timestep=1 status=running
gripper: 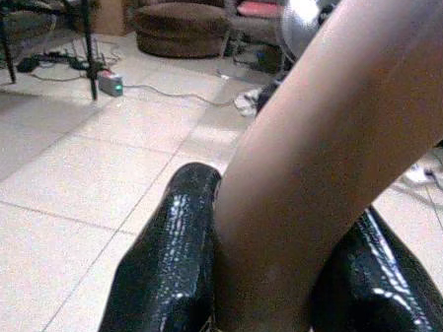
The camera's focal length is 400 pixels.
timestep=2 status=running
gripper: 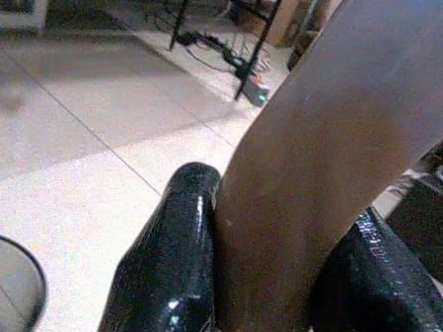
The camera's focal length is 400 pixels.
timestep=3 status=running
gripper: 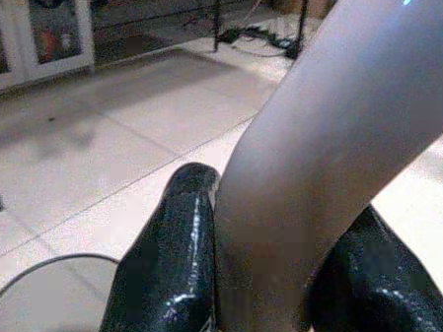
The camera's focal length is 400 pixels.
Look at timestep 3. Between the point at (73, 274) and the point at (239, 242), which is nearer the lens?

The point at (239, 242).

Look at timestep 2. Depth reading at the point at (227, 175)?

69 mm.

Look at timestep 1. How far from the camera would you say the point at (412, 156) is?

63 mm.

